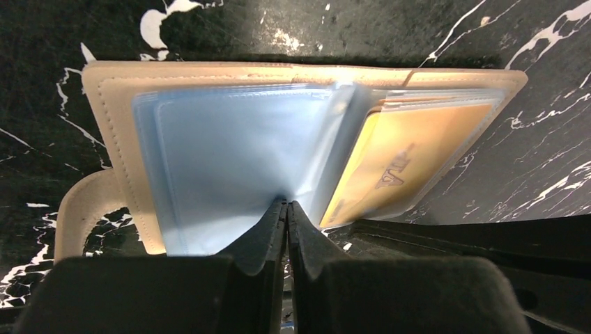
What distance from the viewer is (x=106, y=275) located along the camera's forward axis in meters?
0.03

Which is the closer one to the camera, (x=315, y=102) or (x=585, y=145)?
(x=315, y=102)

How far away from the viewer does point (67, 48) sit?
7.4cm

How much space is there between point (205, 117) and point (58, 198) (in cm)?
6.5

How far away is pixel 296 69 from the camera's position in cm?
9.6

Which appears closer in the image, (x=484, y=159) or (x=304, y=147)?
(x=304, y=147)

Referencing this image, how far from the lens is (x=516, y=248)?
0.412 ft

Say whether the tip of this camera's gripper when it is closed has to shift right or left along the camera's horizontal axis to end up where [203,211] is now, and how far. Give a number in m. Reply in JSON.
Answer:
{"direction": "left", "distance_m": 0.036}

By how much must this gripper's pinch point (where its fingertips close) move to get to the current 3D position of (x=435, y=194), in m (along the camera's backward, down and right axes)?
(-0.049, -0.001, 0.099)

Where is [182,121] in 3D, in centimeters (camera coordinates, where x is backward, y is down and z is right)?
(-9.8, -1.6, -3.5)

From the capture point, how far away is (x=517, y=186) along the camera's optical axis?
0.23 m

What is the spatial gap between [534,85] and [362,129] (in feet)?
0.30

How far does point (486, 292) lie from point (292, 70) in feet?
0.27

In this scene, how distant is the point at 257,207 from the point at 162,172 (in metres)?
0.05

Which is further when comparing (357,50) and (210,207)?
(210,207)

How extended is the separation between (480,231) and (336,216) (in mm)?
69

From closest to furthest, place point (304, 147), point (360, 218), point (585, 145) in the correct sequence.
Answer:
point (304, 147) → point (360, 218) → point (585, 145)

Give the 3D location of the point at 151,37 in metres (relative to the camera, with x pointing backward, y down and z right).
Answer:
(-0.078, -0.035, -0.036)

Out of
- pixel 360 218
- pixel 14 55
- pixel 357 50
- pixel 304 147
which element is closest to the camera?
pixel 14 55

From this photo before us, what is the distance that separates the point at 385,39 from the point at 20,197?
0.452 feet

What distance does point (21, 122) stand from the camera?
85 mm

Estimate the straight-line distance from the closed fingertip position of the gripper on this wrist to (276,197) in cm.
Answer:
1.0

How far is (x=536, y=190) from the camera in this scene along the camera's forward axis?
0.823ft

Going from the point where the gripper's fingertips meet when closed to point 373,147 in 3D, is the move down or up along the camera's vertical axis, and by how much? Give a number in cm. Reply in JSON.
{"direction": "up", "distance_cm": 2.7}

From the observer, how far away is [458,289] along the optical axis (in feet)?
0.10

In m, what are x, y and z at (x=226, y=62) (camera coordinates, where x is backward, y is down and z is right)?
(-0.089, -0.032, -0.019)

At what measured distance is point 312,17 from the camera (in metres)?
0.09
